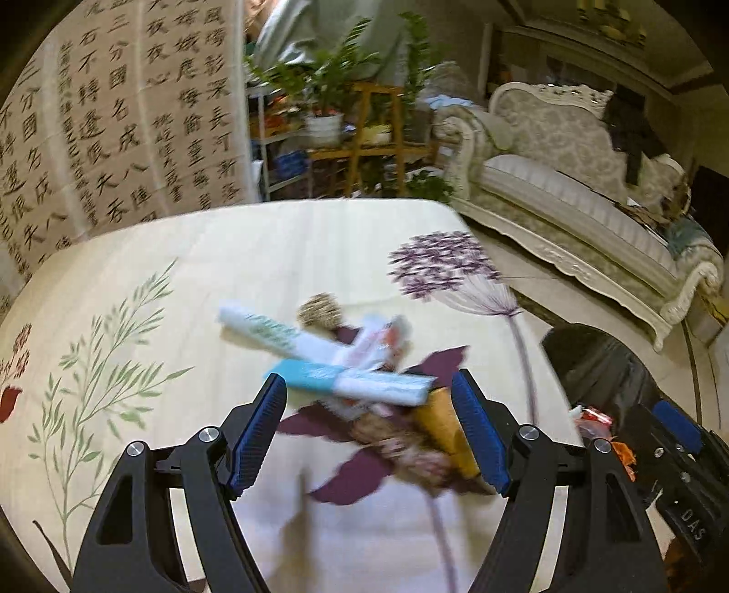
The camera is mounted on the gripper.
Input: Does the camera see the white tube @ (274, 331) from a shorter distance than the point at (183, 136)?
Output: Yes.
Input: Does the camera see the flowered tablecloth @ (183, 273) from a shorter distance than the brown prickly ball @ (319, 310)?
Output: No.
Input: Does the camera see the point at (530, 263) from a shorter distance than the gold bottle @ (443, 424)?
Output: No.
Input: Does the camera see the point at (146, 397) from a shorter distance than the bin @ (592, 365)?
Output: Yes.
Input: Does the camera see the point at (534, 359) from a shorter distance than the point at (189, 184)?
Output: Yes.
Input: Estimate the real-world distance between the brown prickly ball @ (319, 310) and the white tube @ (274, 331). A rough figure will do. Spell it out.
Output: Three centimetres.
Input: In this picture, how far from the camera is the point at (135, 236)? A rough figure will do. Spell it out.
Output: Twenty-eight centimetres.
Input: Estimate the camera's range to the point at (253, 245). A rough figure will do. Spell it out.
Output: Twenty-six centimetres.
